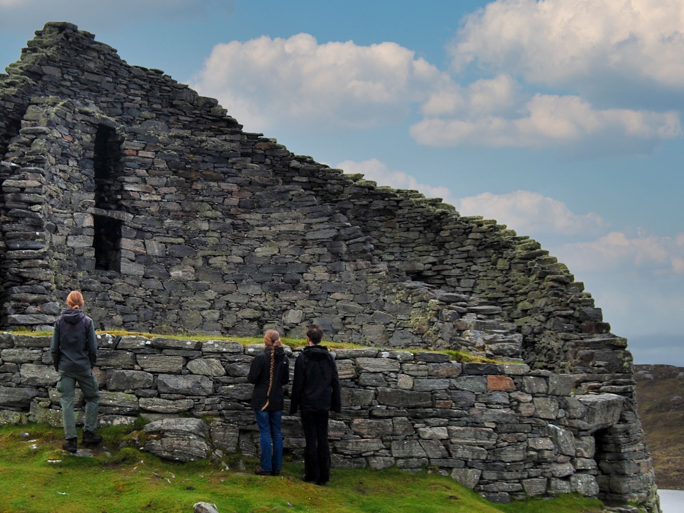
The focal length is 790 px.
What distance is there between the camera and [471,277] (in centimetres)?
2218

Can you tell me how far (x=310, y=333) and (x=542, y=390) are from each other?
458cm

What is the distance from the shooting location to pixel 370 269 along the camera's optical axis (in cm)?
2115

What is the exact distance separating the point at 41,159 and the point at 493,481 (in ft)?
40.3

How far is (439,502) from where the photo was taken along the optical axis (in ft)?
37.1

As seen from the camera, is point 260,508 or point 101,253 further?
point 101,253

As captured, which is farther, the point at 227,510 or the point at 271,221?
the point at 271,221

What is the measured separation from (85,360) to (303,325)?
35.2 feet

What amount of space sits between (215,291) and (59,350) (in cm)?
1048

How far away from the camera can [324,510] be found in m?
9.99

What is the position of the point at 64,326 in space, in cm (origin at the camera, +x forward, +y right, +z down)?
(1045, -381, 95)

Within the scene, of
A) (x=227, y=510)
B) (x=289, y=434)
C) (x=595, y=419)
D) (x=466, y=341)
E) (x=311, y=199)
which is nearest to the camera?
(x=227, y=510)

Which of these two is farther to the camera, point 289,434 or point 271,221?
point 271,221

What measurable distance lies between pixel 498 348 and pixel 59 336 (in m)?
10.9

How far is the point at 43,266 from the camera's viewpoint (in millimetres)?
16688

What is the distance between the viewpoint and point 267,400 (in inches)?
428

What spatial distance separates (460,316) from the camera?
19.6 meters

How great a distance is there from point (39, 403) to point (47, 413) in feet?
0.70

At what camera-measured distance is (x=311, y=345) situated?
37.5 ft

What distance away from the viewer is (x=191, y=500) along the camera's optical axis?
30.2ft

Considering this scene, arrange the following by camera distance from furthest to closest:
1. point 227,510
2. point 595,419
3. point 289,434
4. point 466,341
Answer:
point 466,341 → point 595,419 → point 289,434 → point 227,510

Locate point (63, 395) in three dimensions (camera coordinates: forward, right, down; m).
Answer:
(10.36, -3.81, 1.90)

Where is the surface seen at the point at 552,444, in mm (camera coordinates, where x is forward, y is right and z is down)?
(13374, 3481, 3144)
